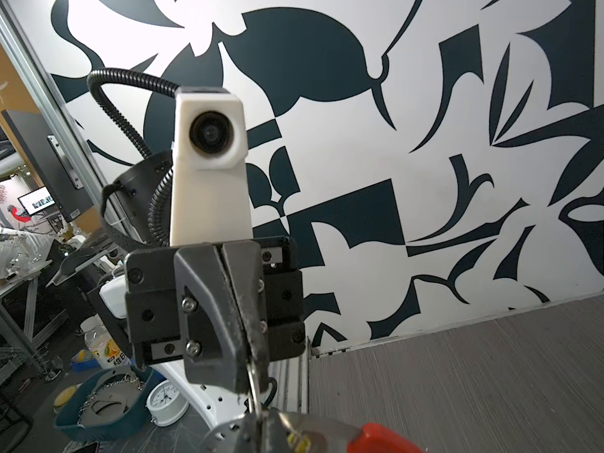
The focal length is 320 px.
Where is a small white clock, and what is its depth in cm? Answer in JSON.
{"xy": [166, 405], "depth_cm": 67.6}
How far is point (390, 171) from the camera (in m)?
0.585
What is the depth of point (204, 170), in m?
0.166
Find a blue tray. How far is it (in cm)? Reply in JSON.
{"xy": [125, 426], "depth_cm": 68.7}
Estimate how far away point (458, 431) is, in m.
0.460
